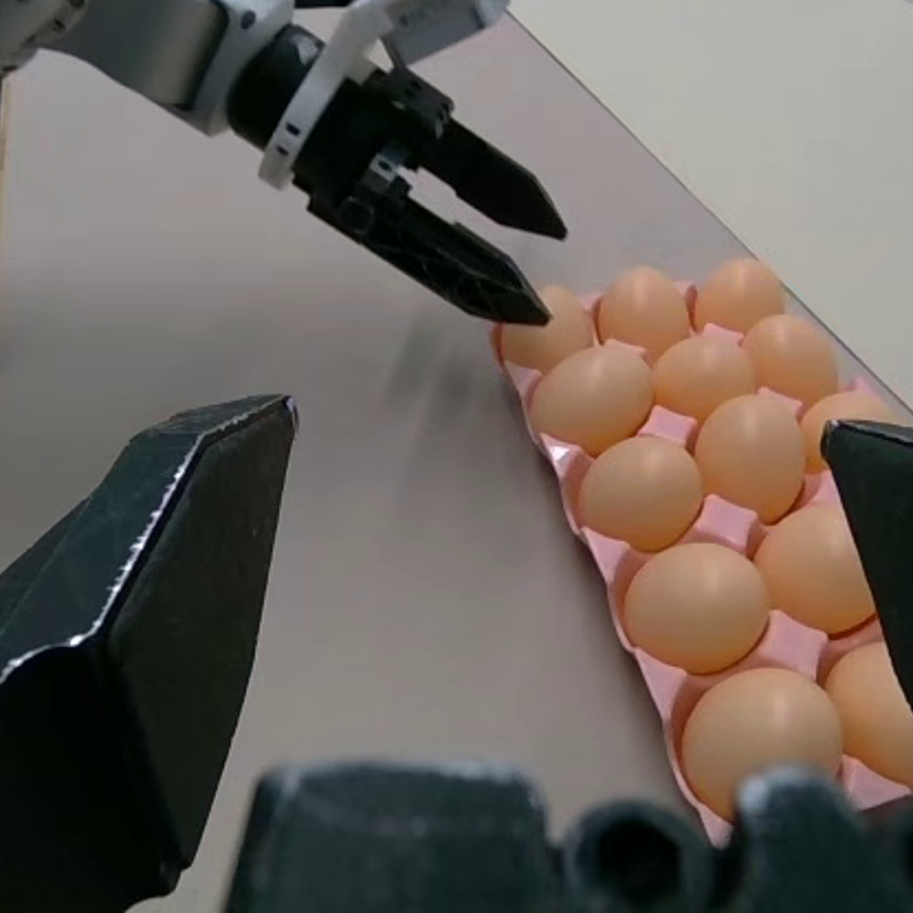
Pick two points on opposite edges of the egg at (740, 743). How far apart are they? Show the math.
Physical span ≈ 4.6 cm
Opposite edges: (682, 770), (830, 702)
Span in pixels = √((830 − 682)² + (770 − 702)²) = 163 px
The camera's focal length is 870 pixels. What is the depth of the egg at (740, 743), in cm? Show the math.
Distance from the camera = focal length × physical span / span in pixels = 870 × 4.6 / 163 = 24.6 cm
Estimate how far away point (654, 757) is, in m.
0.27
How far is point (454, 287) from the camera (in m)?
0.32
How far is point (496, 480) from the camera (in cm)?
35.2
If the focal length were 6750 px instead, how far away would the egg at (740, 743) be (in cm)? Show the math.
Distance from the camera = focal length × physical span / span in pixels = 6750 × 4.6 / 163 = 190.5 cm
